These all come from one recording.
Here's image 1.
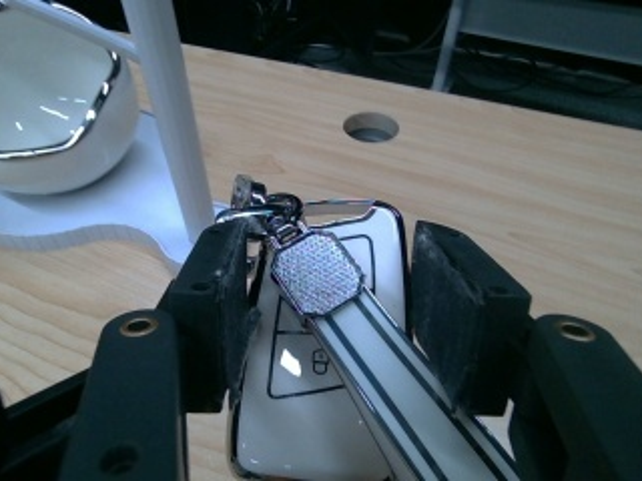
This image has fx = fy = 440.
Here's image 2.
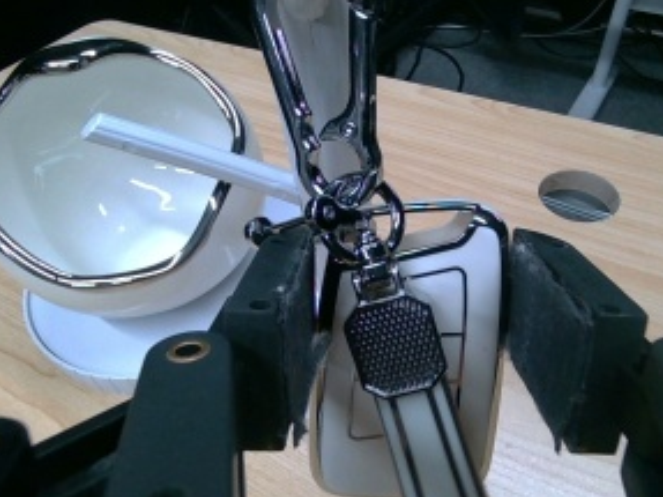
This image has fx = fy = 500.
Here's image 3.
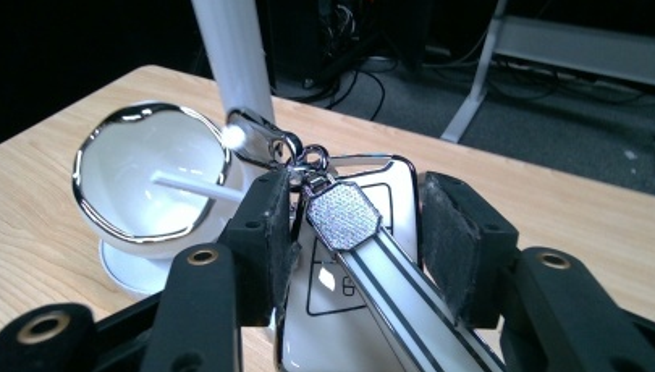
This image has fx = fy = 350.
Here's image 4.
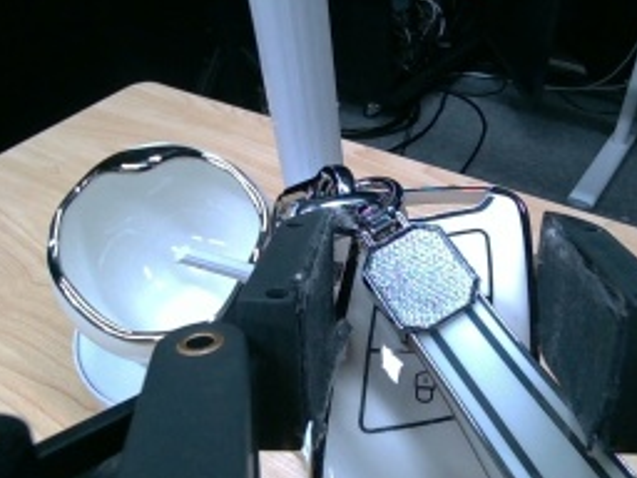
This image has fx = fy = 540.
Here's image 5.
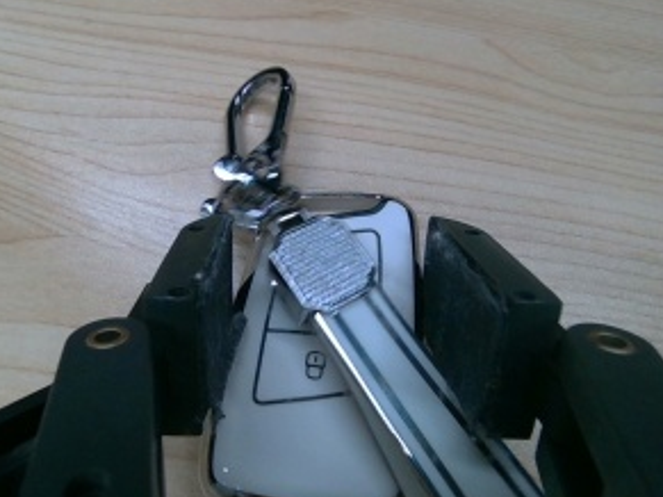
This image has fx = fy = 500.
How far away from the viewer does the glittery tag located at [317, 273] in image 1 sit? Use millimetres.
99
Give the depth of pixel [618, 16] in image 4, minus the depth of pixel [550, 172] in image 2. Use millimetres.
1360
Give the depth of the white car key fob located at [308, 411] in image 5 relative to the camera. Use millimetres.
81
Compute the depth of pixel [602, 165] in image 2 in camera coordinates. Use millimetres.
327
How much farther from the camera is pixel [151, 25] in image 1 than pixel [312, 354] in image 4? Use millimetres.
82
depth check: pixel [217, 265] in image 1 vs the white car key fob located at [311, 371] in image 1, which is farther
white car key fob located at [311, 371] in image 1
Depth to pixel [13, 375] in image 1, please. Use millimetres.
229
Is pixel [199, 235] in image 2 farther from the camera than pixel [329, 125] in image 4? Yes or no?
yes
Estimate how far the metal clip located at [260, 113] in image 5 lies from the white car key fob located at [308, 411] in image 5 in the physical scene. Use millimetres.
90
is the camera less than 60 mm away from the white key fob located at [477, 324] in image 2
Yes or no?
no
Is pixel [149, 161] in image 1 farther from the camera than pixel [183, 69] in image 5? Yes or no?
yes
